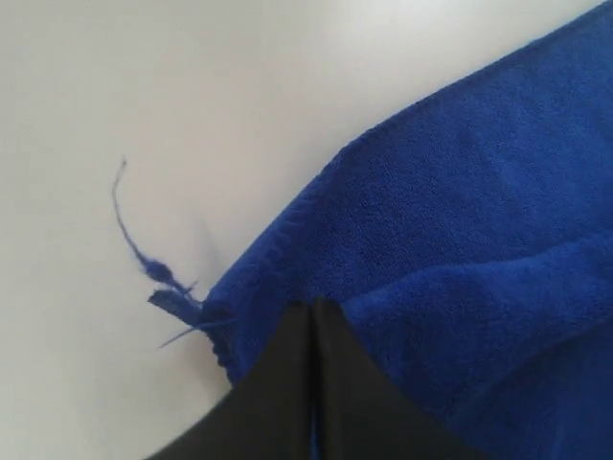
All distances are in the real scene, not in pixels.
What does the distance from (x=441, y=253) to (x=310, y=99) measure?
7.8 cm

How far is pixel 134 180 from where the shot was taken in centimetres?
16.5

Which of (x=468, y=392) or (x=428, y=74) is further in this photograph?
(x=428, y=74)

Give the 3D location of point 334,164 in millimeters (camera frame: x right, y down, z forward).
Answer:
(11, -16, 170)

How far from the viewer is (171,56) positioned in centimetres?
17.9

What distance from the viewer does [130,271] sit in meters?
0.16

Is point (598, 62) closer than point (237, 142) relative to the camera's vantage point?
No

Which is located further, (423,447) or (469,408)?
(469,408)

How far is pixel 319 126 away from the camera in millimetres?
184

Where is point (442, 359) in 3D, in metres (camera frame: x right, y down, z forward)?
(0.046, 0.051, 0.159)

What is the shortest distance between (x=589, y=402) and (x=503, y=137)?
0.10m

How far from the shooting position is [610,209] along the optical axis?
19.5 centimetres

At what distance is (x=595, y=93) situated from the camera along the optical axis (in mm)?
208

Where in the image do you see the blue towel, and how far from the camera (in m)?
(460, 220), 0.182 m

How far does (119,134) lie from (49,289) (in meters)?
0.06

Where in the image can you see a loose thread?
[157,270]

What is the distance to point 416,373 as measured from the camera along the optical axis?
0.16m

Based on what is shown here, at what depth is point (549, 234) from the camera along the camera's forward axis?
187 mm

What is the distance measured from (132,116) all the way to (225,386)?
0.10 m
